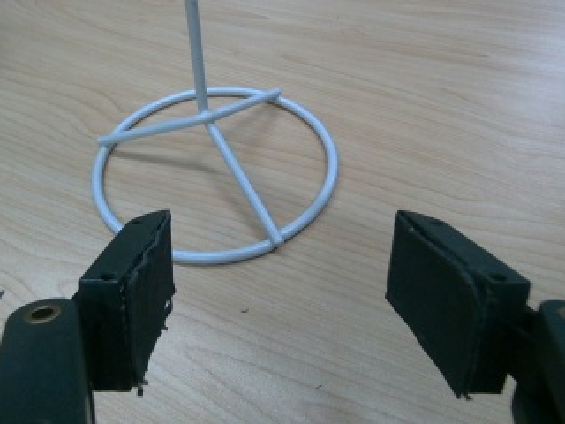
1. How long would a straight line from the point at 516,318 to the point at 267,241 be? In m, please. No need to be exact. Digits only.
0.12
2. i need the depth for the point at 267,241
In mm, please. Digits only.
179
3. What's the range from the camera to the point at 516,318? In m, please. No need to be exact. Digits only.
0.07
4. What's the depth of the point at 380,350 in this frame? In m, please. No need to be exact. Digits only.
0.15
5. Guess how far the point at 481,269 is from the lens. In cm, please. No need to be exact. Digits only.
7
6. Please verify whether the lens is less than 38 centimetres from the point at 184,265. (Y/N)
Y
